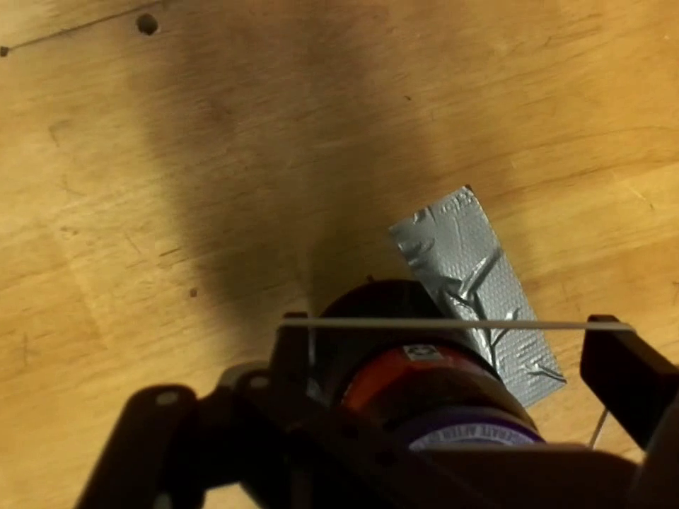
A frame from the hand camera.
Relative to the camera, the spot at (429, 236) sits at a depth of 26.6 centimeters.
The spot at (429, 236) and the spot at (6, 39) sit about 22.0 centimeters from each other.
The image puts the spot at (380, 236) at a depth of 26.5 centimeters.
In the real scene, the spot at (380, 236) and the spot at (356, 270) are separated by 2.1 centimeters, point to point.
